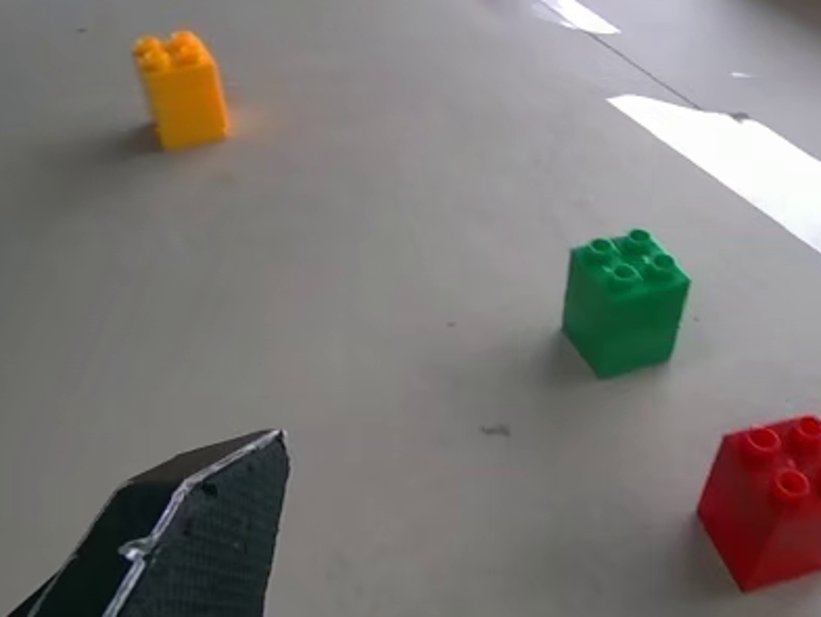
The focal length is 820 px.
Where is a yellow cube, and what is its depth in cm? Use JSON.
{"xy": [180, 78], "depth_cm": 37.0}
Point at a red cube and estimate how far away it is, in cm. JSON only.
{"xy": [780, 507], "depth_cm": 21.2}
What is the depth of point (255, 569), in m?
0.090
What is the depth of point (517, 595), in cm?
22.9
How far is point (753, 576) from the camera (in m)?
0.226
